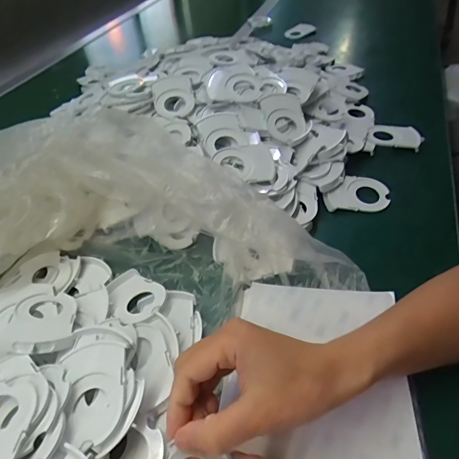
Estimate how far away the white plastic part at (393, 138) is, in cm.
53.7
